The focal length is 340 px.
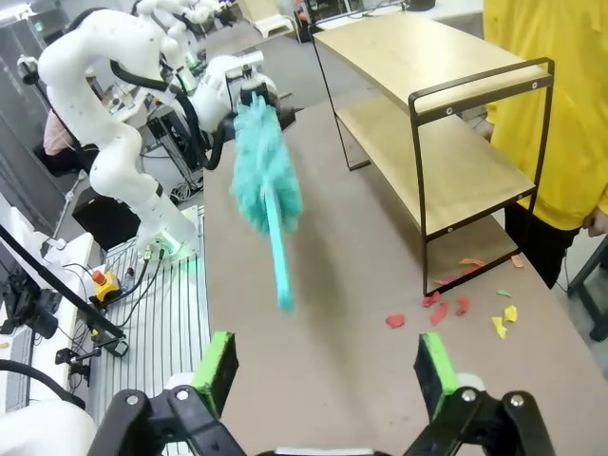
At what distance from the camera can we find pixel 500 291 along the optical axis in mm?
505

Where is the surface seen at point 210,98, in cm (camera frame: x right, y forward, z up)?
(-20.4, 69.7, 30.3)

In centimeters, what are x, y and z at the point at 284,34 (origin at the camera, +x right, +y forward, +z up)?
(-11.7, 193.3, 128.5)

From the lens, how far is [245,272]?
0.713 m

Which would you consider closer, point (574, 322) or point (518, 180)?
point (518, 180)

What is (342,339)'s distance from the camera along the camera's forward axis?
0.549 meters

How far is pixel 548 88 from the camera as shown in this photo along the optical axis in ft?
1.038

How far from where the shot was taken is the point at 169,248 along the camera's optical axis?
1.009 m

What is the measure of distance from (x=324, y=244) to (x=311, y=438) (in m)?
0.376

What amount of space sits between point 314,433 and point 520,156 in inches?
27.57

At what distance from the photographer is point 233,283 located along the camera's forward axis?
2.308ft

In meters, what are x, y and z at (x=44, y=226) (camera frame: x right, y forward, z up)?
(-3.018, 3.202, 0.106)

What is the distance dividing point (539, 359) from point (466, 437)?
1.527ft

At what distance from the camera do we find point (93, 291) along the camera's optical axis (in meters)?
0.996

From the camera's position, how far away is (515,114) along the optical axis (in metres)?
0.615

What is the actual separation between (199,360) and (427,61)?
2.521ft

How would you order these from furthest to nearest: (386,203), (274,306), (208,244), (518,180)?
(208,244) → (386,203) → (274,306) → (518,180)

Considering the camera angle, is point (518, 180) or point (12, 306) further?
point (12, 306)

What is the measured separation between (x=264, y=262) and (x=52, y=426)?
1.679 feet

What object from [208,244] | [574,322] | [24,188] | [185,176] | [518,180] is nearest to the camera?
[518,180]

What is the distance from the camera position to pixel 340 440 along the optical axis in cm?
43.9

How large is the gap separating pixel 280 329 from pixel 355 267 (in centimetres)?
18.0
